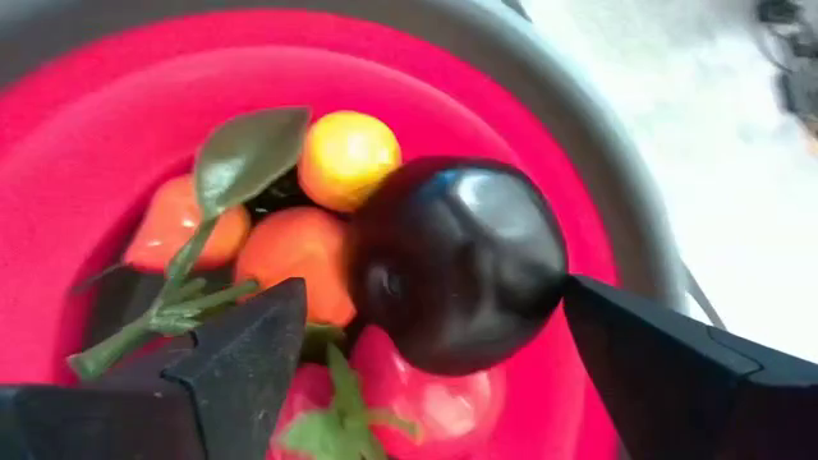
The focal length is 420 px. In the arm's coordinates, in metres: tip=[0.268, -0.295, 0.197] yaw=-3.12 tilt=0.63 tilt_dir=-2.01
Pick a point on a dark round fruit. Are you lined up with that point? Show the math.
Dark round fruit: at (462, 261)
Where the gripper would land if lowered vertically: (447, 298)
Error right in the image ≈ -0.005 m (as if seen from straight overhead; perspective puts the point's pixel right of the landing spot)
Error up in the image ≈ 0.008 m
Image right, in the arm's axes = (cos(yaw), sin(yaw)) = (cos(-3.12), sin(-3.12)) = (-1.000, -0.022)
Image up, in the arm's axes = (-sin(yaw), cos(yaw)) = (0.022, -1.000)
Move = error right × image right + error up × image up = -0.005 × (-1.000, -0.022) + 0.008 × (0.022, -1.000) = (0.005, -0.008) m
Goal = tip + move = (0.268, -0.295) + (0.005, -0.008) = (0.273, -0.303) m
Distance to move = √(0.005² + (-0.008)²) = 0.009 m
Lined up (within 0.02 m)? 0.009 < 0.02, so yes
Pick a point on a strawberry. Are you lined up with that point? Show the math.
Strawberry: at (422, 396)
Where the gripper would land if lowered vertically: (447, 298)
Error right in the image ≈ -0.001 m
Error up in the image ≈ -0.027 m
Image right, in the arm's axes = (cos(yaw), sin(yaw)) = (cos(-3.12), sin(-3.12)) = (-1.000, -0.022)
Image up, in the arm's axes = (-sin(yaw), cos(yaw)) = (0.022, -1.000)
Move = error right × image right + error up × image up = -0.001 × (-1.000, -0.022) + (-0.027) × (0.022, -1.000) = (0.000, 0.027) m
Goal = tip + move = (0.268, -0.295) + (0.000, 0.027) = (0.268, -0.268) m
Distance to move = √(0.000² + 0.027²) = 0.027 m
Lined up (within 0.02 m)? 0.027 ≥ 0.02, so no
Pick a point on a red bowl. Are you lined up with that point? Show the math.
Red bowl: at (77, 141)
Where the gripper would land if lowered vertically: (447, 298)
Error right in the image ≈ -0.091 m
Error up in the image ≈ 0.037 m
Image right, in the arm's axes = (cos(yaw), sin(yaw)) = (cos(-3.12), sin(-3.12)) = (-1.000, -0.022)
Image up, in the arm's axes = (-sin(yaw), cos(yaw)) = (0.022, -1.000)
Move = error right × image right + error up × image up = -0.091 × (-1.000, -0.022) + 0.037 × (0.022, -1.000) = (0.092, -0.035) m
Goal = tip + move = (0.268, -0.295) + (0.092, -0.035) = (0.360, -0.330) m
Distance to move = √(0.092² + (-0.035)²) = 0.098 m
Lined up (within 0.02 m)? 0.098 ≥ 0.02, so no
